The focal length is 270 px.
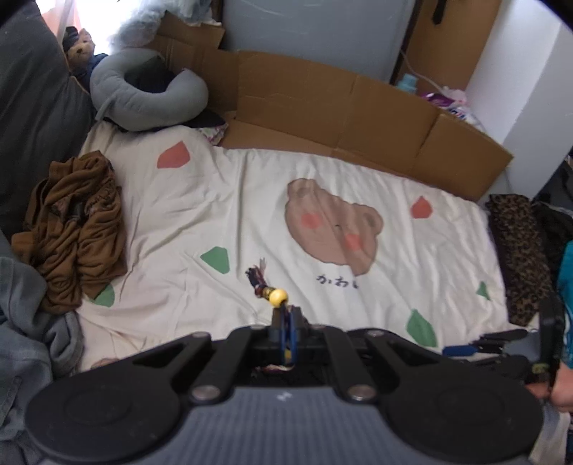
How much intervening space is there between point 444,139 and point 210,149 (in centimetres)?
54.7

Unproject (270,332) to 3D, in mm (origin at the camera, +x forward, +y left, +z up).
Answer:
(111, 6, -36)

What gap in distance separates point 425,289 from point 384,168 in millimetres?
360

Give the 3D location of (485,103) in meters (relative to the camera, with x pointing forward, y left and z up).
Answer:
(0.516, -0.600, 0.441)

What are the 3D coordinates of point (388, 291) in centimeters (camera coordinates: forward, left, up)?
(42.3, -17.9, -6.8)

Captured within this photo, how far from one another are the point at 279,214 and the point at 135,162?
1.009ft

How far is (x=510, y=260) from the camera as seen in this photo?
0.449m

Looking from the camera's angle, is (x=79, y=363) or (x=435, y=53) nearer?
(x=79, y=363)

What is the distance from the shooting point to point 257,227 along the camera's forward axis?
457 mm

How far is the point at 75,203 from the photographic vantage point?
0.336 metres

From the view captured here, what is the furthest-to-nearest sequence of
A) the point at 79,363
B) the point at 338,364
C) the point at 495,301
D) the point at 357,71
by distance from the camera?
the point at 357,71, the point at 495,301, the point at 79,363, the point at 338,364

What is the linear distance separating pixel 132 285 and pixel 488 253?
74.5 cm

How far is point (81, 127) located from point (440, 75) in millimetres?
1028

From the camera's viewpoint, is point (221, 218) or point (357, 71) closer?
point (221, 218)

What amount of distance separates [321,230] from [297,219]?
1.87 inches

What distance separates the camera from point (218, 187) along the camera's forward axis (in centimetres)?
48.6

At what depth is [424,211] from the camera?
55.0 cm

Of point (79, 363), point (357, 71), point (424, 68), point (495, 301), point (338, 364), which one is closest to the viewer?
point (338, 364)

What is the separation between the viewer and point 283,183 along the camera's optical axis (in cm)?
51.8

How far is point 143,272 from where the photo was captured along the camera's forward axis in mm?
382

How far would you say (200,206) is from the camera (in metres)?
0.458

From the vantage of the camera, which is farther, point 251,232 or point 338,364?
point 251,232

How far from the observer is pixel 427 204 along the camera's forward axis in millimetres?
561
